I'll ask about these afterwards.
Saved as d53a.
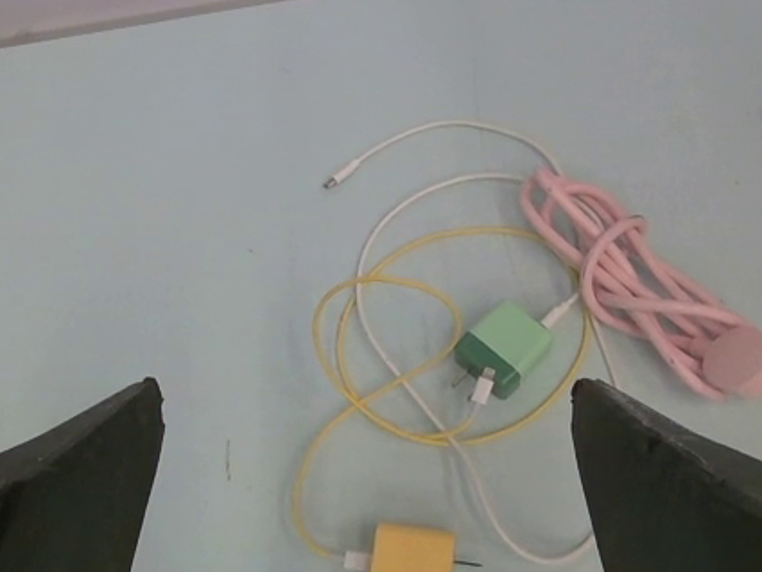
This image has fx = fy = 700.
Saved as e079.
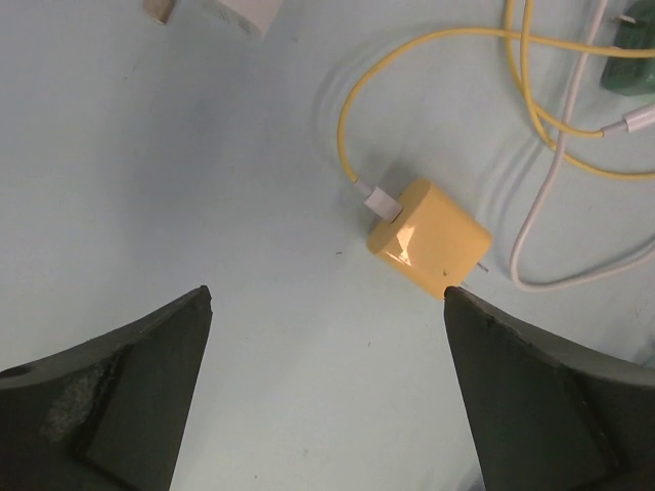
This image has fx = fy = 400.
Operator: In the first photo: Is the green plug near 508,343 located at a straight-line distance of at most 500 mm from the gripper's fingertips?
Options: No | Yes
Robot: Yes
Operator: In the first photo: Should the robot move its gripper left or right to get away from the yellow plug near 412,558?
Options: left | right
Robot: left
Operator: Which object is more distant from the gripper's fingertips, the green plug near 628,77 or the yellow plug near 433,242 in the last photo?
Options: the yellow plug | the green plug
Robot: the green plug
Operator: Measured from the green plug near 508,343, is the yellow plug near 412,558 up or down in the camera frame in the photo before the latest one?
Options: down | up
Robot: down
